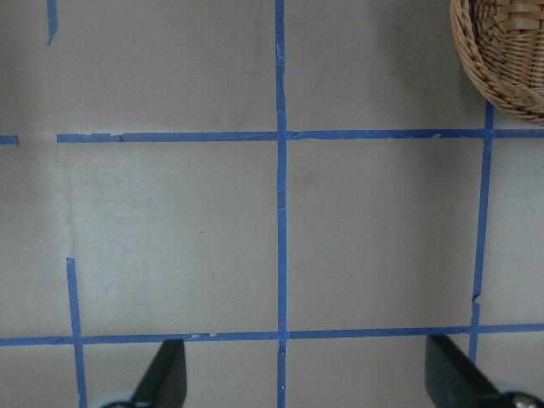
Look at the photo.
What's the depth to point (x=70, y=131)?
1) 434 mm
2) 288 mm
1
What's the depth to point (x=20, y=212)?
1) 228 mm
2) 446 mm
2
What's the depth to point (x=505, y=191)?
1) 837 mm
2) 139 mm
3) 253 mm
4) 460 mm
4
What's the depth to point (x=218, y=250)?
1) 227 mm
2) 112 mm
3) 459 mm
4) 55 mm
3
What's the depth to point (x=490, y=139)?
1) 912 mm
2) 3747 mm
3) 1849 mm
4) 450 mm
4
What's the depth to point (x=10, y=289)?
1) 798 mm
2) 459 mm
2
